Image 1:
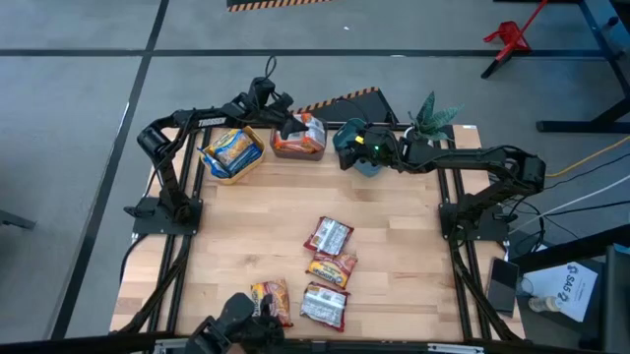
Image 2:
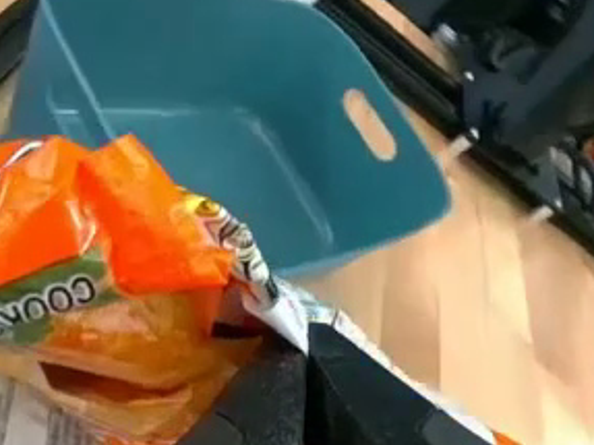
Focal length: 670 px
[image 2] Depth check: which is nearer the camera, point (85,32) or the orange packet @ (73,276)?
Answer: Comparing how far point (85,32) and the orange packet @ (73,276) are from the camera, the nearer is the orange packet @ (73,276).
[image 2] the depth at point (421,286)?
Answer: The camera is separated from point (421,286) by 45.4 cm.
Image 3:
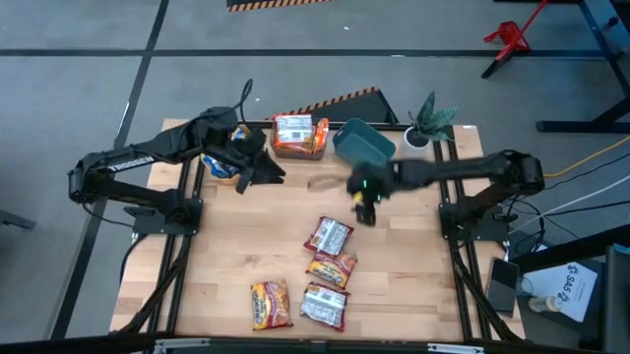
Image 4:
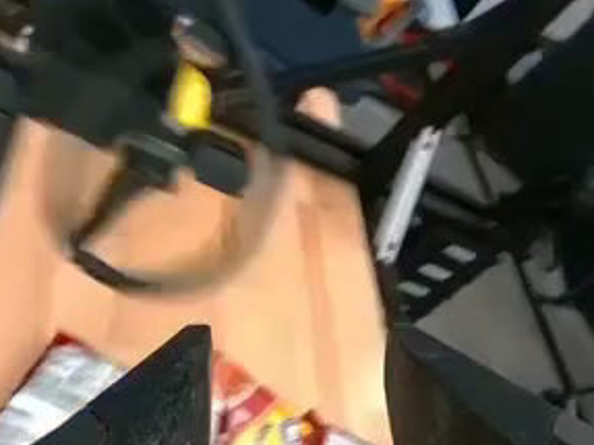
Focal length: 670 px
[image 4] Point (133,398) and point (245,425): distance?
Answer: Between point (133,398) and point (245,425), the distance is 40.0 cm.
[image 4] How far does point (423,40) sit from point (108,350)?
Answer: Going straight from point (108,350) to point (423,40) covers 44.0 cm.
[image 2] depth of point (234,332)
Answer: Point (234,332) lies at roughly 10.1 cm from the camera.
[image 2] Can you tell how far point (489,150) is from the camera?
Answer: The distance between the camera and point (489,150) comes out to 62.0 cm.
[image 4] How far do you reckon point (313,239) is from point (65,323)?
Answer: As the crow flies, point (313,239) to point (65,323) is 30.9 cm.
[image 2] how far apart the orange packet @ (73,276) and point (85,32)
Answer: Point (85,32) lies at a distance from the orange packet @ (73,276) of about 22.6 cm.
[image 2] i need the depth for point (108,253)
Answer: Point (108,253) sits 9.6 cm from the camera.
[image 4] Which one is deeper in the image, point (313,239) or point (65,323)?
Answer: In terms of distance to the camera, between point (65,323) and point (313,239) the larger belongs to point (313,239).
